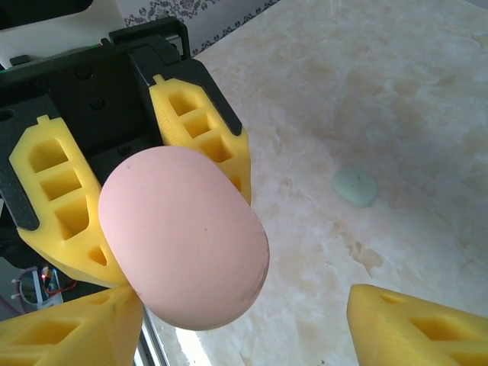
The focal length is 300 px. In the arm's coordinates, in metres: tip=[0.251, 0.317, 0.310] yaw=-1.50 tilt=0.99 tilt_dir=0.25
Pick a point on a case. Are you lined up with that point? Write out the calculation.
Case: pixel (183, 244)
Going straight down, the gripper lands at: (246, 299)
Error right in the picture ~ -0.010 m
Error up in the picture ~ 0.011 m
Picture right, in the arm's axes = (cos(yaw), sin(yaw)) = (cos(-1.50), sin(-1.50)) = (0.071, -0.997)
Picture up, in the arm's axes = (-sin(yaw), cos(yaw)) = (0.997, 0.071)
Move = error right * picture right + error up * picture up = -0.010 * (0.071, -0.997) + 0.011 * (0.997, 0.071) = (0.010, 0.011) m
Target = tip + move = (0.251, 0.317) + (0.010, 0.011) = (0.261, 0.328) m
Distance to move = sqrt(0.010**2 + 0.011**2) = 0.015 m
Lined up (within 0.02 m)? 0.015 < 0.02, so yes
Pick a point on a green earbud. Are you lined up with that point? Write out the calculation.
Green earbud: pixel (355, 186)
Going straight down, the gripper lands at: (246, 299)
Error right in the picture ~ 0.077 m
Error up in the picture ~ 0.174 m
Picture right, in the arm's axes = (cos(yaw), sin(yaw)) = (cos(-1.50), sin(-1.50)) = (0.071, -0.997)
Picture up, in the arm's axes = (-sin(yaw), cos(yaw)) = (0.997, 0.071)
Move = error right * picture right + error up * picture up = 0.077 * (0.071, -0.997) + 0.174 * (0.997, 0.071) = (0.179, -0.064) m
Target = tip + move = (0.251, 0.317) + (0.179, -0.064) = (0.430, 0.253) m
Distance to move = sqrt(0.179**2 + (-0.064)**2) = 0.190 m
Lined up (within 0.02 m)? 0.190 >= 0.02, so no
